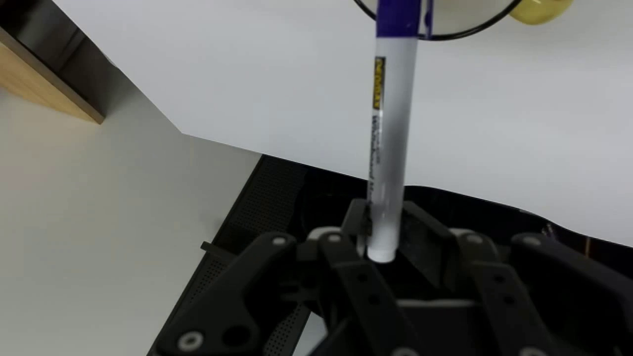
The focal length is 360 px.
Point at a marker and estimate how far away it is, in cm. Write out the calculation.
Location: (393, 118)
Edges: (371, 129), (408, 132)
Span in pixels = sqrt((408 - 371)^2 + (132 - 129)^2) = 37 px
Real span ≈ 1.4 cm
Distance from the camera = focal length * real span / span in pixels = 360 * 1.4 / 37 = 13.6 cm
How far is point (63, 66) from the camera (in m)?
1.292
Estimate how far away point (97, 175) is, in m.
1.224
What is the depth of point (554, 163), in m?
0.381
